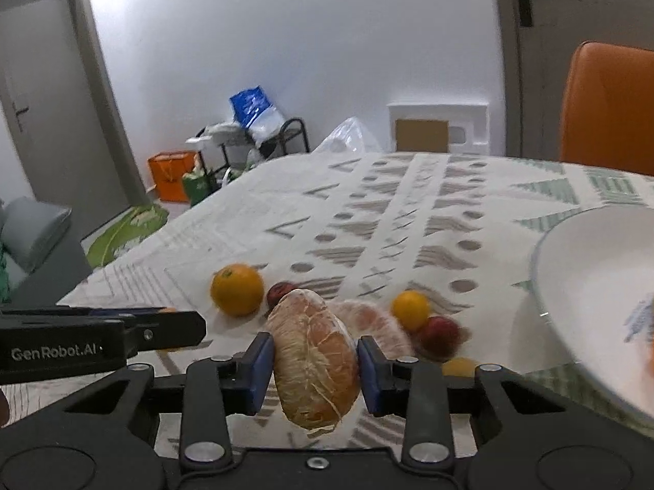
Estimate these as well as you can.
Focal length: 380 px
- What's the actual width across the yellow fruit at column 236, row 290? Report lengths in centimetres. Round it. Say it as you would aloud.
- four centimetres
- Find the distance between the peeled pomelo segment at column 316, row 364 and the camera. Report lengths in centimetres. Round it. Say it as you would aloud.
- twelve centimetres
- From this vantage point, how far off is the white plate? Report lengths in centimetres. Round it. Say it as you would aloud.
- twenty-two centimetres
